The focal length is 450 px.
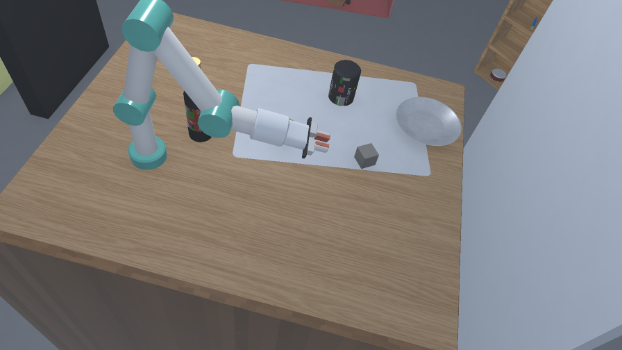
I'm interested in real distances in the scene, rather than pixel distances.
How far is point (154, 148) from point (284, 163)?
31.1cm

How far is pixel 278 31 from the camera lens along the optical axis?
2699 mm

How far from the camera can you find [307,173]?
3.683ft

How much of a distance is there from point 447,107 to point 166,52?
0.817 metres

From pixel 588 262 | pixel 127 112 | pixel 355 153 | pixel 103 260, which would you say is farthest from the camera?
pixel 355 153

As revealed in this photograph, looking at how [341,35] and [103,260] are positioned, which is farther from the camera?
[341,35]

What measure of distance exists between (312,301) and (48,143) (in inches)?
28.80

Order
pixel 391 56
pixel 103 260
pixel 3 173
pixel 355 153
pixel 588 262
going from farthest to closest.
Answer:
pixel 391 56 > pixel 3 173 > pixel 355 153 > pixel 103 260 > pixel 588 262

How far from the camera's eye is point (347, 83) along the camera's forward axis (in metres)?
1.209

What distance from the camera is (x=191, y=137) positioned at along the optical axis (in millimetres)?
1137

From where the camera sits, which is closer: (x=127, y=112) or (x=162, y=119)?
(x=127, y=112)

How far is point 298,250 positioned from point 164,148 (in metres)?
0.401

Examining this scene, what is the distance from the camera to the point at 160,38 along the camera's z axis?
0.771 metres

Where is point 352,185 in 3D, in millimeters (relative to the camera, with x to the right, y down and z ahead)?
(104, 27, 1117)

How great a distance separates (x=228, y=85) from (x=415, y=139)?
540 millimetres

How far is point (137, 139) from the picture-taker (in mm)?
1008

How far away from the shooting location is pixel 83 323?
111.1cm

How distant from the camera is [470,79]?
104.29 inches

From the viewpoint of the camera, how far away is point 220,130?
878 mm

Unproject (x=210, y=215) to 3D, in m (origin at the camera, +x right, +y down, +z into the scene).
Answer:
(-0.226, 0.091, 1.017)

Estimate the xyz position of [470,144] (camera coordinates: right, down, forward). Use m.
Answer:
(0.548, -0.104, 1.555)

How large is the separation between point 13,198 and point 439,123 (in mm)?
1071

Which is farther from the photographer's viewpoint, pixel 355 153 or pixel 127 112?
pixel 355 153
